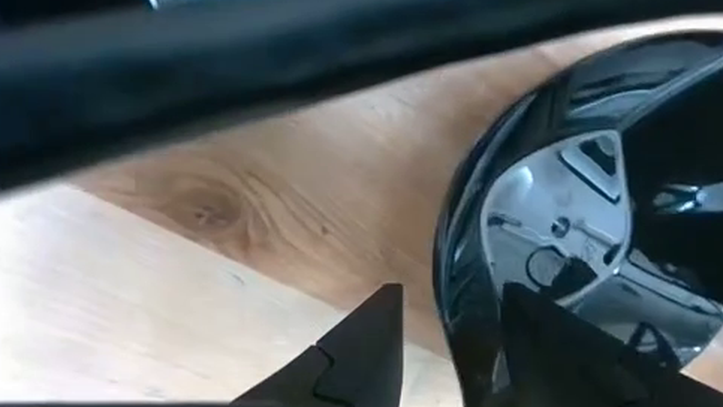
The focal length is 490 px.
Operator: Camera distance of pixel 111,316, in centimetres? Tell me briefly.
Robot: Pixel 111,316 has a depth from the camera of 10.0 cm.
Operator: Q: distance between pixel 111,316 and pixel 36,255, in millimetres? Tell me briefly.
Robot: Pixel 111,316 and pixel 36,255 are 17 mm apart.
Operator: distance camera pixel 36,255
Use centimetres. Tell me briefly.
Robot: From the viewpoint of this photo, pixel 36,255 is 9.5 cm away.
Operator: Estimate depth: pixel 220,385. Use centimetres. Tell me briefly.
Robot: The estimated depth of pixel 220,385 from the camera is 10.8 cm.
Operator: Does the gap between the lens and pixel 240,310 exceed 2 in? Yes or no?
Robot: yes
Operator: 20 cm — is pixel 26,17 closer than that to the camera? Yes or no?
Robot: yes
